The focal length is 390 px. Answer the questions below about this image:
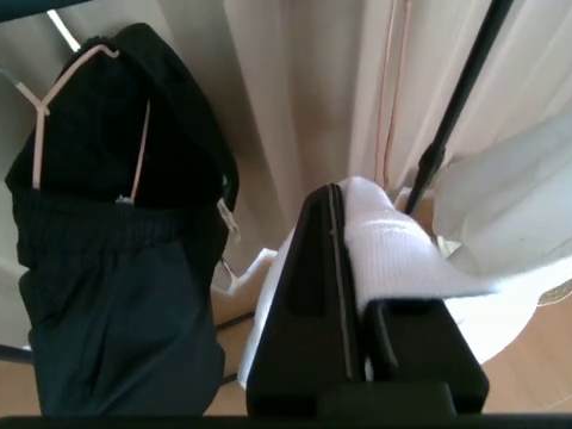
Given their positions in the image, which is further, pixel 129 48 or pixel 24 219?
pixel 129 48

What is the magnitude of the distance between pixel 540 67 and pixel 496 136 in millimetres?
305

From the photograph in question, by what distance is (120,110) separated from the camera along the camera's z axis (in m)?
0.44

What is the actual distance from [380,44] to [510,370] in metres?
1.07

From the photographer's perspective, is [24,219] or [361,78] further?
[361,78]

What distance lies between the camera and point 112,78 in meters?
0.42

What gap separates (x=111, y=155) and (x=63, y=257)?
0.456 feet

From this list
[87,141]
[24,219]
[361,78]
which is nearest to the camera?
[24,219]

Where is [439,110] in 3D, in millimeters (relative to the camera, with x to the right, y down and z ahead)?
(403, -275, 997)

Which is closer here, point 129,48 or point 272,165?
point 129,48

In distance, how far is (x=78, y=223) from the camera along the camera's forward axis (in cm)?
32.4

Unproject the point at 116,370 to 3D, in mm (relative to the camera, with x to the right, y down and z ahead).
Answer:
(-156, 143, 368)

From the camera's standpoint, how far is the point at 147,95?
45.2 cm

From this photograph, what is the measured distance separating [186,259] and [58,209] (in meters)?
0.14

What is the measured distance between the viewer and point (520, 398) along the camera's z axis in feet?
3.73

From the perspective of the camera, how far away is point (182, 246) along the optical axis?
16.36 inches

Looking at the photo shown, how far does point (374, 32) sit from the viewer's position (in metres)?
0.69

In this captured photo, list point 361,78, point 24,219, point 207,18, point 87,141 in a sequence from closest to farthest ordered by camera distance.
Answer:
1. point 24,219
2. point 87,141
3. point 207,18
4. point 361,78

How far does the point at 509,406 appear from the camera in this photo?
1.12m

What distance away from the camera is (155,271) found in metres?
0.38

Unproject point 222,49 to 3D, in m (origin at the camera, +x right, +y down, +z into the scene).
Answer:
(-0.097, -0.252, 0.600)

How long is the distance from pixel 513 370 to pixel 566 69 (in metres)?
0.93

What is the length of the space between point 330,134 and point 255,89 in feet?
0.92
